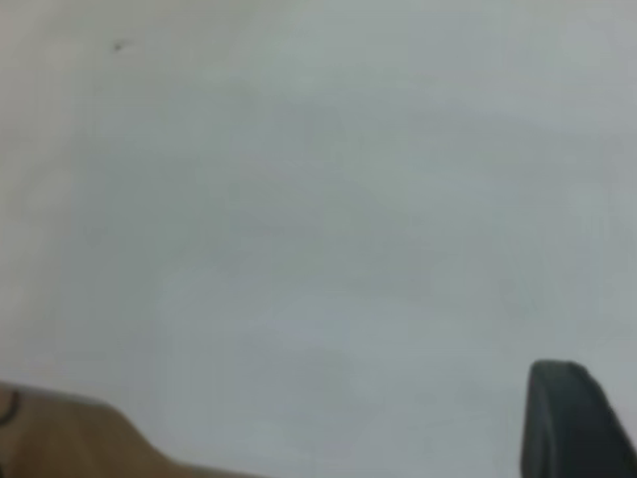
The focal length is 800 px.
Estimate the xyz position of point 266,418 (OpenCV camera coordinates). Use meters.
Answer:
(-0.028, 0.098, 0.439)

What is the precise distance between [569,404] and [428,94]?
436 mm

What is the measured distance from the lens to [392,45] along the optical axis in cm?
54.7

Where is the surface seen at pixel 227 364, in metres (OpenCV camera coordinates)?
(-0.052, 0.071, 0.454)

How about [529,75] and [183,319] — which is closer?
[183,319]

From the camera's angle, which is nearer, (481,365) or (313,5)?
(481,365)

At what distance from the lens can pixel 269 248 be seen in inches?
19.10

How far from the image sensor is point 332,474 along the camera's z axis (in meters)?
0.42

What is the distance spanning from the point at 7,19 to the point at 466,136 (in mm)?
342

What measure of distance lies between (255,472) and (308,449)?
3.0 cm

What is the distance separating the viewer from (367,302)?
0.47 metres

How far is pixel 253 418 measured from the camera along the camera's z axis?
0.44 metres

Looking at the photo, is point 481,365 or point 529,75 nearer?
point 481,365

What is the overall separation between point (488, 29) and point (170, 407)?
0.32 metres

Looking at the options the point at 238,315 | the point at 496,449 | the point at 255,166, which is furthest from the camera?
the point at 255,166

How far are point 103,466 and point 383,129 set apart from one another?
1.05m

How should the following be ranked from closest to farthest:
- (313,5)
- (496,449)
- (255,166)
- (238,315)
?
(496,449)
(238,315)
(255,166)
(313,5)

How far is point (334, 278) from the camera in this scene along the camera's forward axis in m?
0.47

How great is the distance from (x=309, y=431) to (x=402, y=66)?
0.25 m

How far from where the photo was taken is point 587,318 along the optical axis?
1.480ft

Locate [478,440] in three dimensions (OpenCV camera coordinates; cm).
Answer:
(8.4, 10.6, 42.6)

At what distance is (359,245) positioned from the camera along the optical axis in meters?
0.48

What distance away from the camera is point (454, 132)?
0.51 meters
